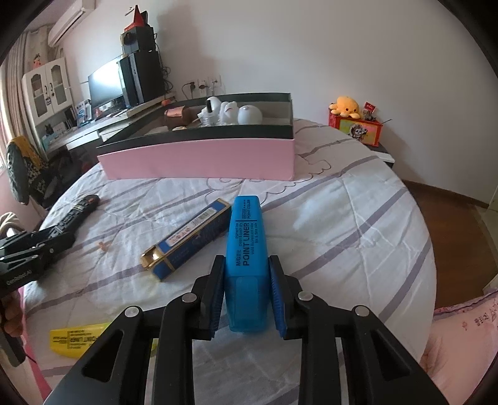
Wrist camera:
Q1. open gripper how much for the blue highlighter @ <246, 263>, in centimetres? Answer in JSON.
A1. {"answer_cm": 2.3}

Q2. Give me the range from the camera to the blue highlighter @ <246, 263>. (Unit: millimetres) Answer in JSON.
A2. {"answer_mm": 103}

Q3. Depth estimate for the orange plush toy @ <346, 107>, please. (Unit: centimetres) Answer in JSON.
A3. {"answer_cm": 85.4}

